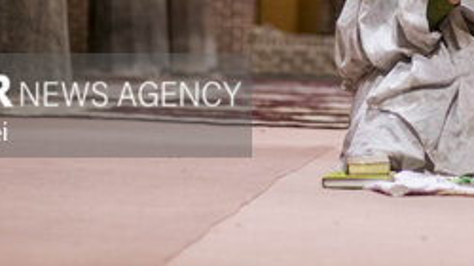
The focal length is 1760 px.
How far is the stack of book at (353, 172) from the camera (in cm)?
520.7
